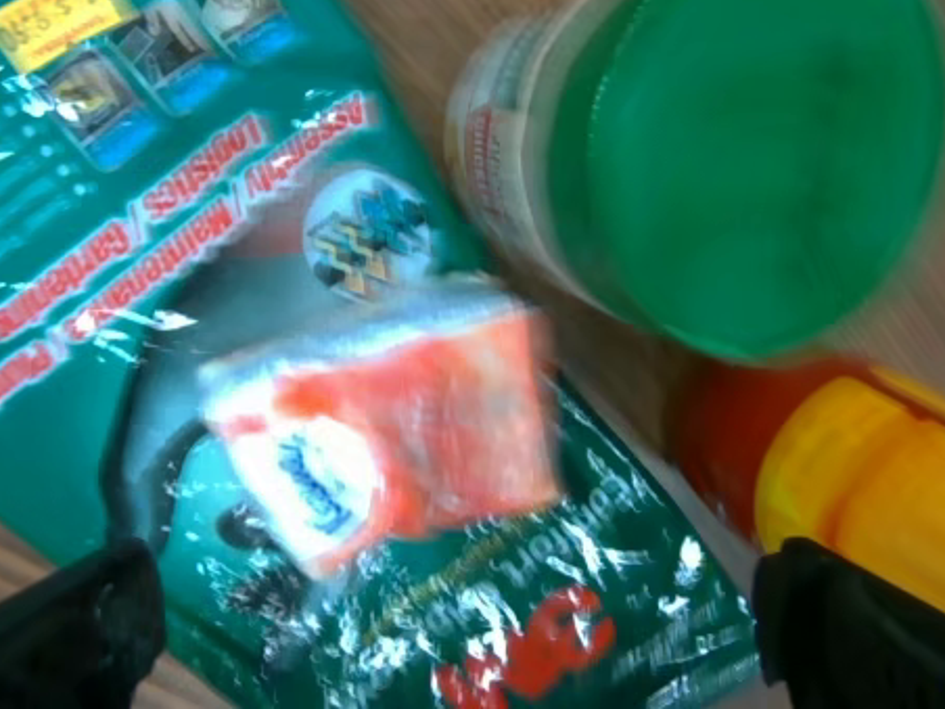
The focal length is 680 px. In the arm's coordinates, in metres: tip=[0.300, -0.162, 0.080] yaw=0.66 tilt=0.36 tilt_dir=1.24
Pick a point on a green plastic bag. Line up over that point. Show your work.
Green plastic bag: at (116, 174)
Spot straight below the gripper: (384, 419)
Error right in the image ≈ -0.052 m
Error up in the image ≈ 0.052 m
Image right, in the arm's axes = (cos(yaw), sin(yaw)) = (cos(0.66), sin(0.66)) = (0.790, 0.613)
Image up, in the arm's axes = (-sin(yaw), cos(yaw)) = (-0.613, 0.790)
Move = error right * image right + error up * image up = -0.052 * (0.790, 0.613) + 0.052 * (-0.613, 0.790) = (-0.073, 0.009) m
Target = tip + move = (0.300, -0.162) + (-0.073, 0.009) = (0.227, -0.153) m
Distance to move = sqrt((-0.073)^2 + 0.009^2) = 0.074 m
Lined up before moving (within 0.02 m)? 0.074 >= 0.02, so no
